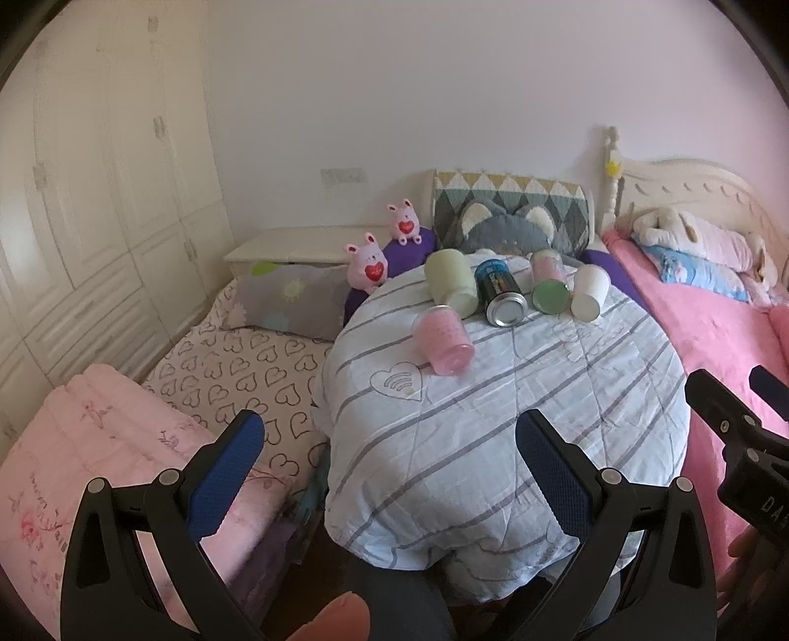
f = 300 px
1. To centre the white paper cup @ (592, 281) in the photo, should the camera be panned right or left?
Right
2. One person says the white paper cup @ (592, 281) is left of the pink cup @ (442, 339) in the camera view; another says right. Which word did the mistaken person use: left or right?
Left
